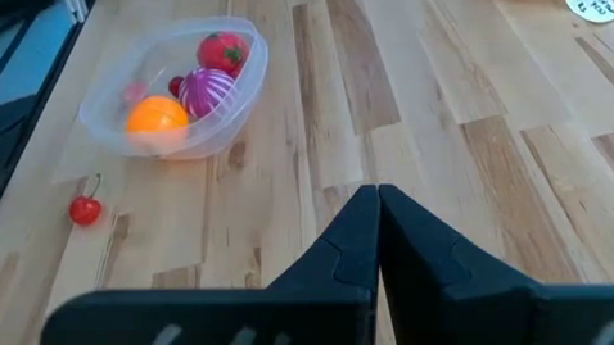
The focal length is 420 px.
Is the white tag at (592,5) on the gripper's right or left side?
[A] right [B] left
A
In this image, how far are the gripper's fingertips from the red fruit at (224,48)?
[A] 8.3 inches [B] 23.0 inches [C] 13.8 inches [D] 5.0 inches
C
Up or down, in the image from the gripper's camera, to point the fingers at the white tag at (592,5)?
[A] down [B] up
B
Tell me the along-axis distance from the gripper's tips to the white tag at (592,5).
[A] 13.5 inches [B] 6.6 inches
A
